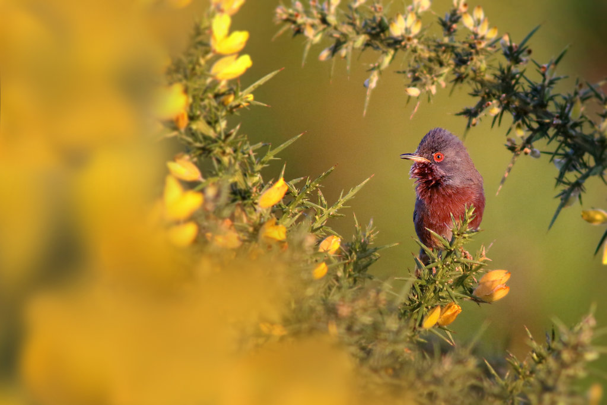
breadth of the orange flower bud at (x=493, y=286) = 0.016 meters
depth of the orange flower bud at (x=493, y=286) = 0.470 meters
